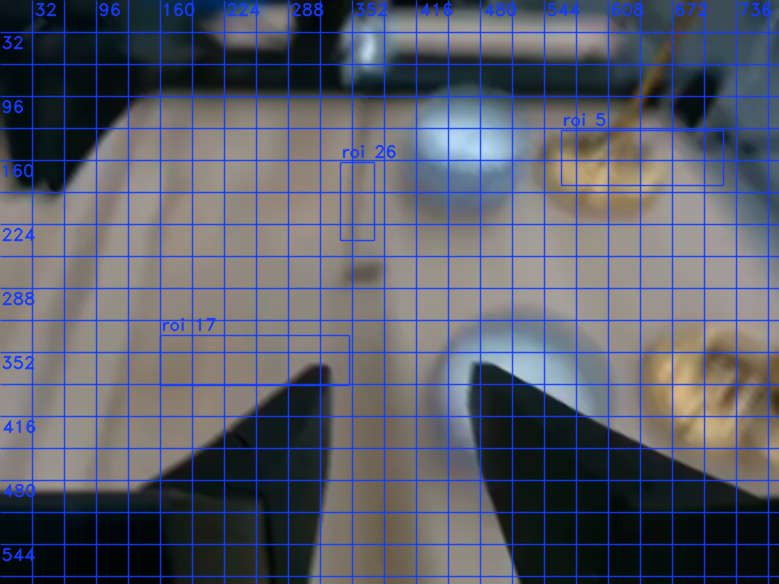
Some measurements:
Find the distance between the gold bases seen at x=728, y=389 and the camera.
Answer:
Approx. 0.207 meters.
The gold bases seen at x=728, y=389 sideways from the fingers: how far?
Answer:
0.141 meters to the right.
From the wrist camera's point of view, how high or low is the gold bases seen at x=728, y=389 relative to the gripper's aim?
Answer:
0.053 meters down.
